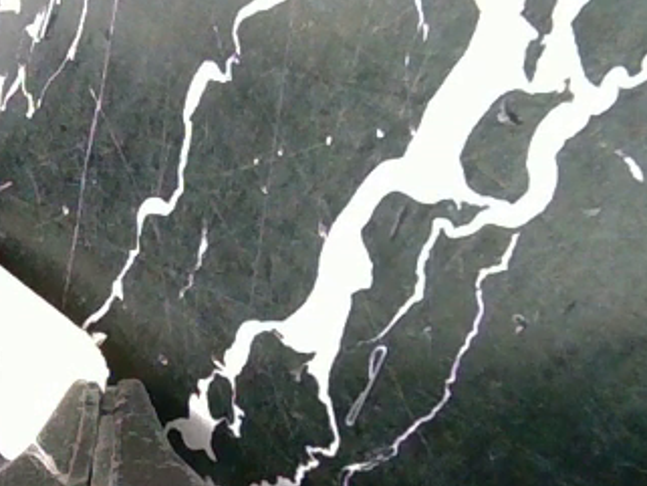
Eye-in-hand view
Q1. the depth at the surface at (502, 382), in cm? Leave out the unit.
A1. 10.9

Q2. I need to know if the surface at (166, 454) is closer than 5.9 cm to the camera.
A2. No.

Q3. Compare the surface at (256, 160) with the surface at (51, 265): which one is closer to the camera?
A3. surface at (256, 160)

